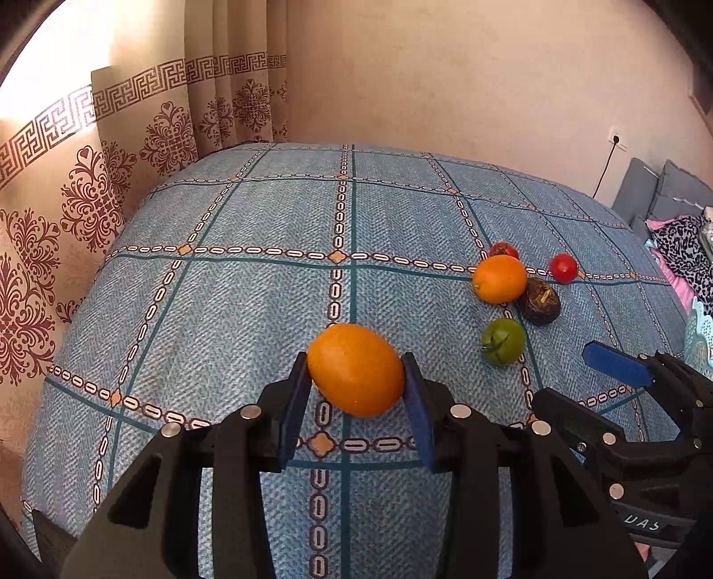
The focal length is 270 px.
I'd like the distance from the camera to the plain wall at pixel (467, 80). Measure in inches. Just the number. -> 28.5
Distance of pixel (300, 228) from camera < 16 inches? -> yes
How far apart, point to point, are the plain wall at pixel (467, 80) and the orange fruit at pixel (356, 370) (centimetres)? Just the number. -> 110.9
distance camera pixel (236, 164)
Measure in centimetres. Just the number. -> 31.6
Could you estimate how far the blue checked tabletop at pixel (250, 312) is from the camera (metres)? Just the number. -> 0.162
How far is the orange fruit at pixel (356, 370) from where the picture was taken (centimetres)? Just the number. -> 10.1
